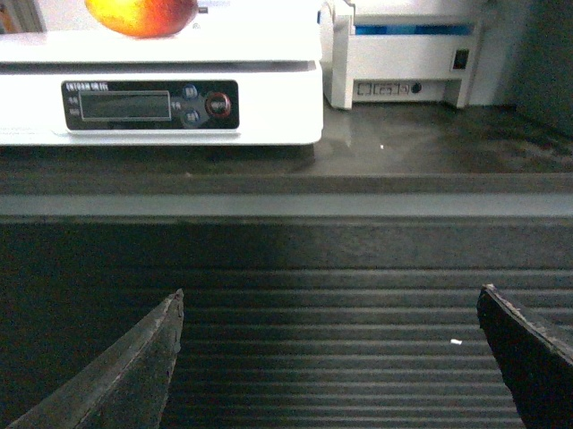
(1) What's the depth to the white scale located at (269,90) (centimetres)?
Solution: Approx. 27.2 centimeters.
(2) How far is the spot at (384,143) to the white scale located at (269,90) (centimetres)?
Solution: Approx. 13.5 centimeters.
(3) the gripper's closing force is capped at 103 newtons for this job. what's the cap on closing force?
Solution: 103 newtons
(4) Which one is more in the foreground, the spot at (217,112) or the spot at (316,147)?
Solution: The spot at (217,112).
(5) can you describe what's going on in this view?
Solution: a white device with a dark display panel sits on a dark surface at the upper left, with a round orange and red item on top of it. another white piece of equipment stands to the right, and the lower part of the view is a dark ridged surface. two dark gripper fingers poke in from the bottom left and bottom right.
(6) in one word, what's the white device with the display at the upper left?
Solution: scale
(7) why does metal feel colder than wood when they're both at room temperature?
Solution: metal conducts heat away from your skin faster than wood does.
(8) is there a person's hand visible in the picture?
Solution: no, no hand in view
